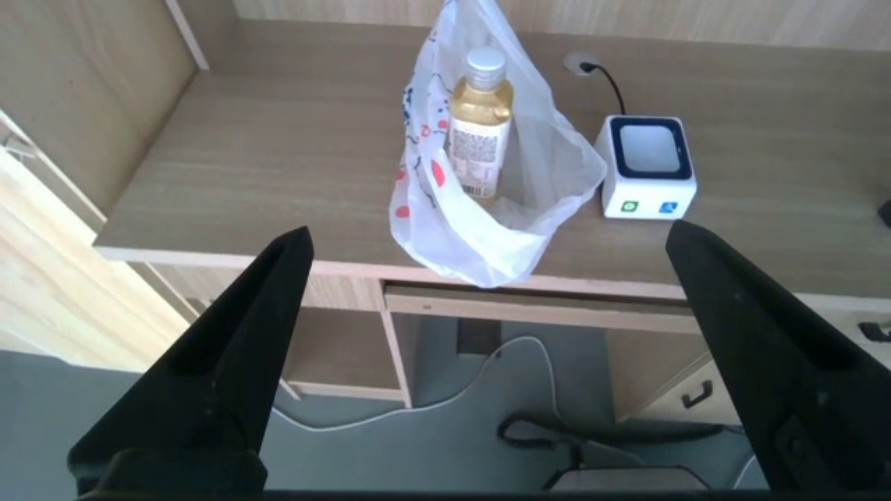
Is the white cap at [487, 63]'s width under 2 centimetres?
no

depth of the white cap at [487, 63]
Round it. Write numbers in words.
forty centimetres

